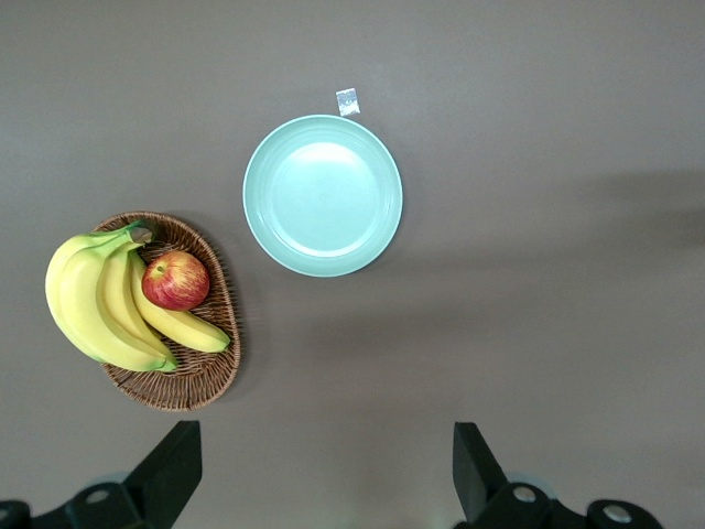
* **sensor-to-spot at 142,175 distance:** 55.7 cm
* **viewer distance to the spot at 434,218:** 54.7 cm
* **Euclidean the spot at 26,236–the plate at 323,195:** 41.8 cm
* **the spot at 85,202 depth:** 56.9 cm
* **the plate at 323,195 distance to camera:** 54.4 cm
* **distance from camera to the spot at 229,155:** 54.5 cm
